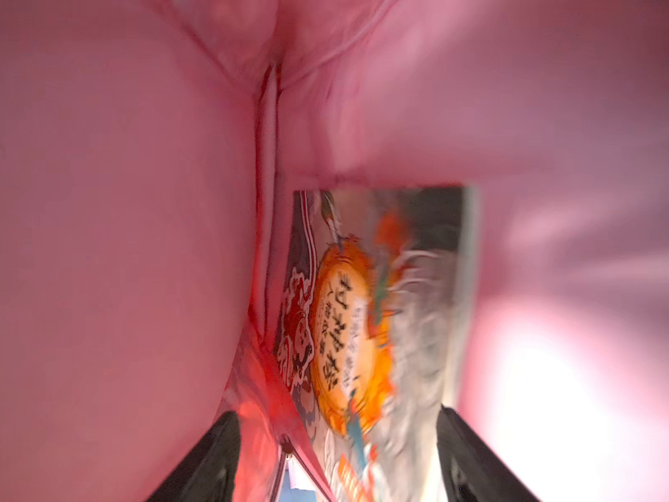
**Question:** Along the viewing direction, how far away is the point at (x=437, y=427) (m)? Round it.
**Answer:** The point at (x=437, y=427) sits about 0.09 m away.

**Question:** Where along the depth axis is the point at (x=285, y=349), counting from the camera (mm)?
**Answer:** It's 251 mm away.

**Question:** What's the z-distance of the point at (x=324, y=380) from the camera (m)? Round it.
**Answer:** About 0.20 m.

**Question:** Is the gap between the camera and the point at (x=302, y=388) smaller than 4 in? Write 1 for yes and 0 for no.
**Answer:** 0

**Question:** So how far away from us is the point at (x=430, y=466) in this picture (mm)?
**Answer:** Maybe 137 mm.

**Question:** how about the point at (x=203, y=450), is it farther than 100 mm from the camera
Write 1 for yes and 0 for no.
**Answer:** 0

